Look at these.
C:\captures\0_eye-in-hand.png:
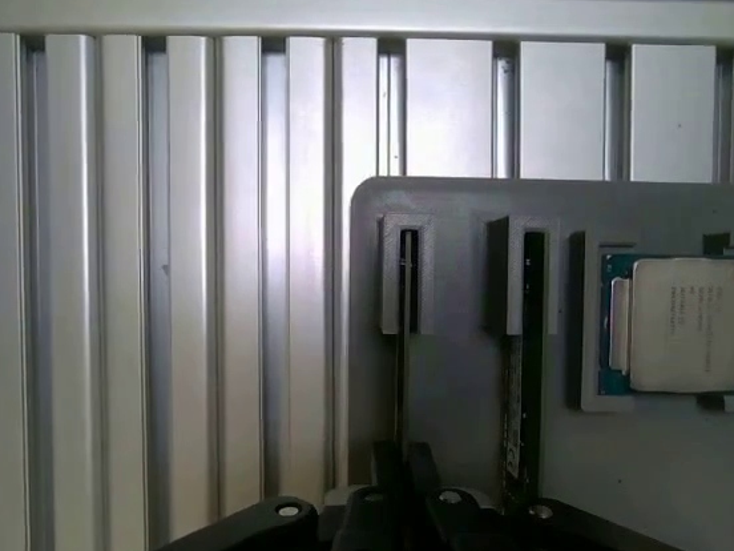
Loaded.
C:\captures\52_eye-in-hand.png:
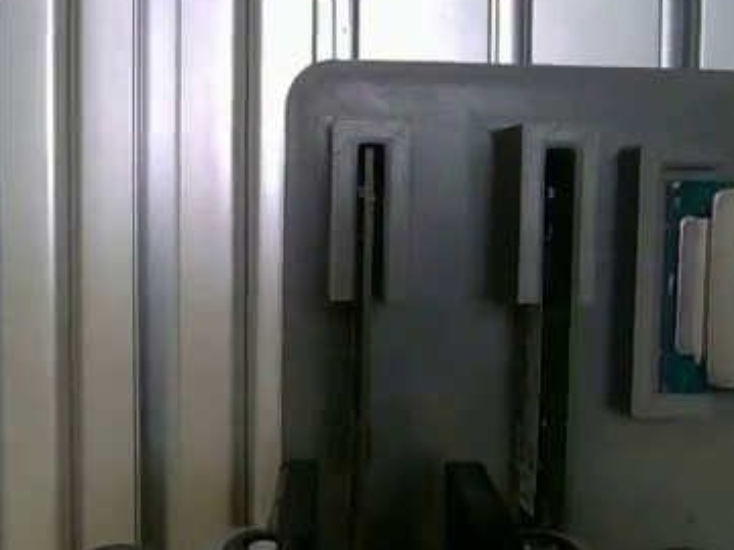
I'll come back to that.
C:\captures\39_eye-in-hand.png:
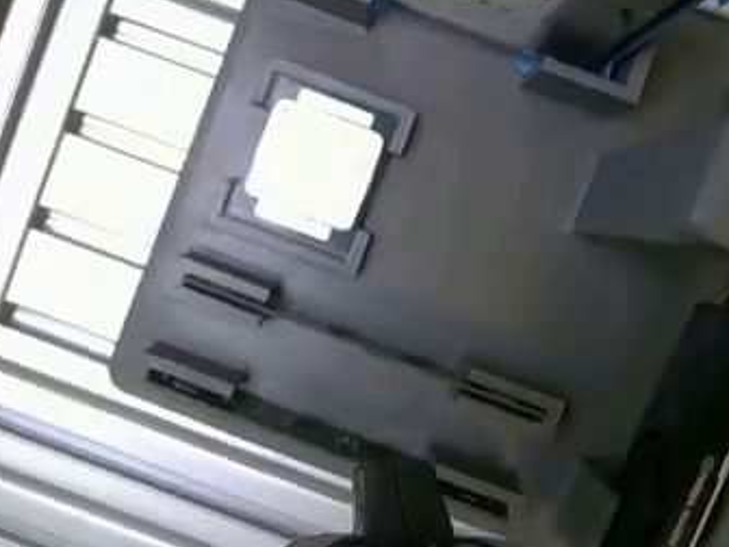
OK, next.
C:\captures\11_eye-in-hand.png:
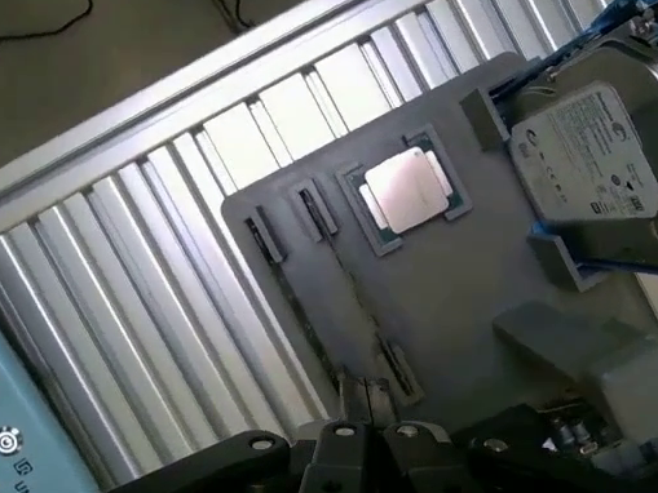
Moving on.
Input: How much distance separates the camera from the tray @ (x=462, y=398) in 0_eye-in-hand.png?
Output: The depth is 0.175 m.
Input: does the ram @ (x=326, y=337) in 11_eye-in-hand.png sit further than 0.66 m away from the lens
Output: nope
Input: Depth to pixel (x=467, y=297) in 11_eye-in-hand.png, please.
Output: Somewhere near 0.318 m.
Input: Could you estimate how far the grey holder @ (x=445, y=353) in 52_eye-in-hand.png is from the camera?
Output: Approximately 0.179 m.
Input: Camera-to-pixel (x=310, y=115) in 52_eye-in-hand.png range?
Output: Around 0.172 m.
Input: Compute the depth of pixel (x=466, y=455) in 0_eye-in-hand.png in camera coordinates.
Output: The camera is 0.175 m from pixel (x=466, y=455) in 0_eye-in-hand.png.
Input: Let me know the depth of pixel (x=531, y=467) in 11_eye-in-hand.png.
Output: It's roughly 0.093 m from the lens.
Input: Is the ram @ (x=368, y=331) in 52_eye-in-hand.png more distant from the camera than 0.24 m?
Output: nope
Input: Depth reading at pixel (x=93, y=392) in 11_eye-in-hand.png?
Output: It's 0.321 m away.
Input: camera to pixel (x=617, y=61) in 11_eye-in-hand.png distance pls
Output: Roughly 0.182 m from the viewpoint.
